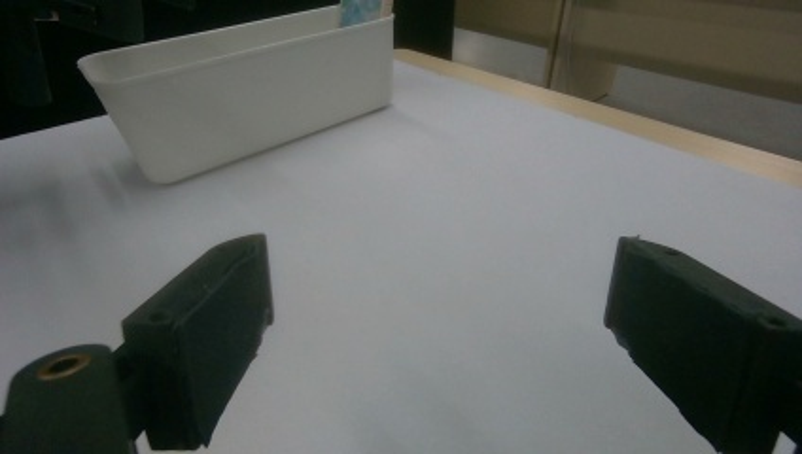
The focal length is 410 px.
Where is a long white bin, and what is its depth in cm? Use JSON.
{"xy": [210, 95], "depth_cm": 34.0}
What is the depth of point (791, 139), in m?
1.73
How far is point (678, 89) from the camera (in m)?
2.08
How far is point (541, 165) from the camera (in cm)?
36.0
